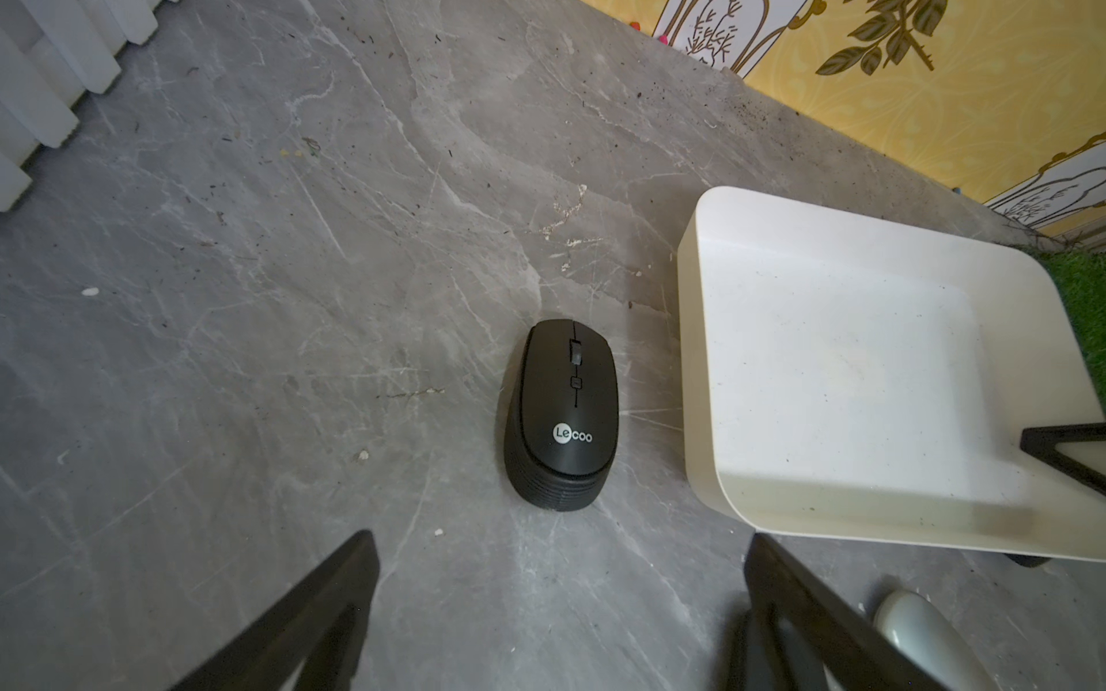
Q: Can u tell how long the black mouse at [562, 416] is
[A] 5.1 centimeters [B] 2.7 centimeters [C] 9.8 centimeters [D] 1.4 centimeters
A: [C] 9.8 centimeters
Q: Looking at the black mouse at [562, 416], how wide is it?
[A] 1.2 centimeters [B] 12.6 centimeters [C] 2.7 centimeters [D] 5.8 centimeters
A: [D] 5.8 centimeters
Q: How far does the camera sit from the black mouse at [562, 416]?
[A] 19.4 centimeters [B] 33.6 centimeters
A: [A] 19.4 centimeters
